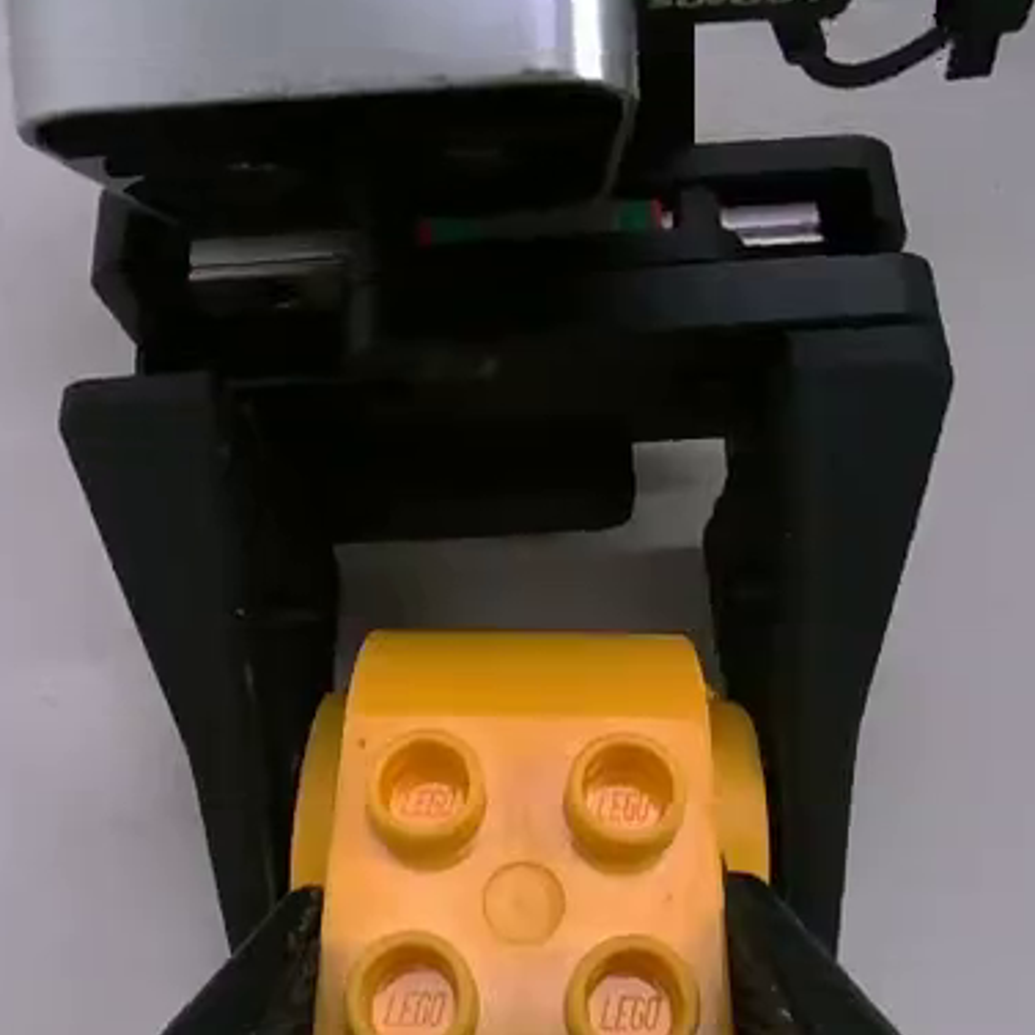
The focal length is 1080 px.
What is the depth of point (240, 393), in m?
0.131
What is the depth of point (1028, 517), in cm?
19.7
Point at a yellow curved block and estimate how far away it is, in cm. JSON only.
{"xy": [525, 808], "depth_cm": 9.0}
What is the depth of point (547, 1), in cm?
6.4
